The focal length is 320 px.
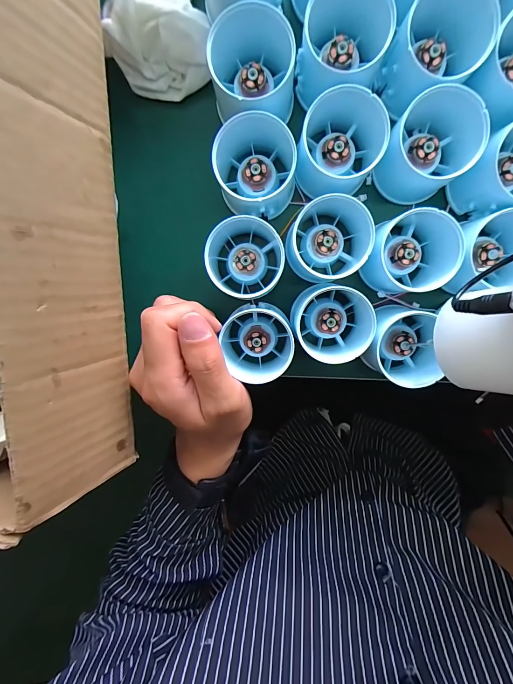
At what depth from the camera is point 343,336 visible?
25.6cm

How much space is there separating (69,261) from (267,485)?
37.8 centimetres

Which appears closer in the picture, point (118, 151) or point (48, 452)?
point (48, 452)

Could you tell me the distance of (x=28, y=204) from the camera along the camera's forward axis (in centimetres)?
15.3

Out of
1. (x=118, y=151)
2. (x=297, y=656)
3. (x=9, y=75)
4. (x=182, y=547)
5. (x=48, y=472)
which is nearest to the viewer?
(x=9, y=75)

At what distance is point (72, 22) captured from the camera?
0.170m

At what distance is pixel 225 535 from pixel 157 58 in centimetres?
42.6

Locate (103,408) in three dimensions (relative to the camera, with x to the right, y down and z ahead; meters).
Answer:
(-0.097, 0.042, 0.206)

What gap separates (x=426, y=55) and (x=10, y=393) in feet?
0.999

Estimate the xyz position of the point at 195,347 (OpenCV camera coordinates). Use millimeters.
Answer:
(-35, 3, 186)

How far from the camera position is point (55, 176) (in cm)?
16.5

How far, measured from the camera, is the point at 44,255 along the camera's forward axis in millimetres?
163

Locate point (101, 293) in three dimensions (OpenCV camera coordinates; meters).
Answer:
(-0.095, -0.030, 0.198)

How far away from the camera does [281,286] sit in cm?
25.8

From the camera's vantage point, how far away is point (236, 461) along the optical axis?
0.294 m

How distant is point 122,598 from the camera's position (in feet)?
0.949

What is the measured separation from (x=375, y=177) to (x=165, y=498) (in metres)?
0.306

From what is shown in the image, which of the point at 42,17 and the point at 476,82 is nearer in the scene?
the point at 42,17

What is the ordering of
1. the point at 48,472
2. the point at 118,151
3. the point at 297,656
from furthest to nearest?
the point at 297,656 > the point at 118,151 > the point at 48,472

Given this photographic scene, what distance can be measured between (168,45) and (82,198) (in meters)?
0.128

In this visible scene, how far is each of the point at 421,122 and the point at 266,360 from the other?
204mm

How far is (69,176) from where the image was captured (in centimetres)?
17.3

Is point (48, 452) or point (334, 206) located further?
point (334, 206)
